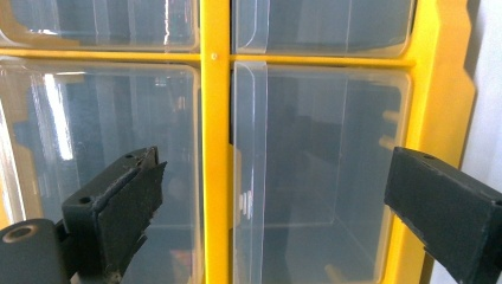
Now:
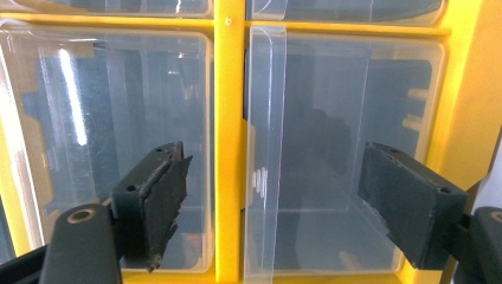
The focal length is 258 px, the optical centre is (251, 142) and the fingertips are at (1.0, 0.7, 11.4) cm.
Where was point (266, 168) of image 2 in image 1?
[252, 188]
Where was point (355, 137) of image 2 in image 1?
[337, 154]
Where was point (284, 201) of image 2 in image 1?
[271, 219]
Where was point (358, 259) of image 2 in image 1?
[342, 272]
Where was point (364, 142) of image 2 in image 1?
[345, 158]
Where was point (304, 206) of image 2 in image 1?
[290, 223]
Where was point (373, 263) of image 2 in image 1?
[357, 275]
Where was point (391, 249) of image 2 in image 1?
[372, 261]
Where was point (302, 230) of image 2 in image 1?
[290, 245]
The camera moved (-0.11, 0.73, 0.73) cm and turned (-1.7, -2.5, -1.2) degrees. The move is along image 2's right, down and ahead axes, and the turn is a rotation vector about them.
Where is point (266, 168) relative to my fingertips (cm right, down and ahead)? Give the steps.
In image 1: (252, 188)
Lens distortion: small, but the point shifts too little to triangulate reliably
Depth by eye ≈ 10.5 cm
Right of the camera = (x − centre x) × depth / focal length = (266 − 251) × 10.5 / 258 = 0.6 cm
Down from the camera = (y − centre y) × depth / focal length = (168 − 142) × 10.5 / 258 = 1.1 cm
Offset = (right, down, depth) − fingertips = (0.6, 1.1, 10.5) − (1.0, 0.7, 11.4) = (-0.4, 0.4, -0.9) cm
Would closing now pinch that exact spot? yes
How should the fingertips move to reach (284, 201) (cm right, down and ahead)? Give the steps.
In image 1: (271, 219)
Lens distortion: small
Without the rotation = (271, 219) rotated by (1.7, 2.5, 1.2) degrees = (281, 212)
Shift in y = 212 − 201 = 11 px
Pixels from centre = 212 − 142 = 70 px
Depth = (focal length × move down − pixels from centre × move ahead) / shift = (258 × 0.73 − 70 × 0.73) / 11 = (188.34 − 51.1) / 11 = 137.24 / 11 = 12.5 cm
Right of the camera = (x − centre x) × depth / focal length = (284 − 251) × 12.5 / 258 = 1.6 cm
Down from the camera = (y − centre y) × depth / focal length = (201 − 142) × 12.5 / 258 = 2.9 cm
Offset = (right, down, depth) − fingertips = (1.6, 2.9, 12.5) − (1.0, 0.7, 11.4) = (0.6, 2.2, 1.1) cm
Would closing now pinch that exact spot? no
